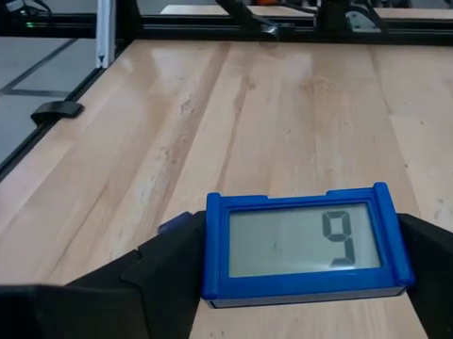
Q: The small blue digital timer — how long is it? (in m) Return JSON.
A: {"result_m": 0.060}
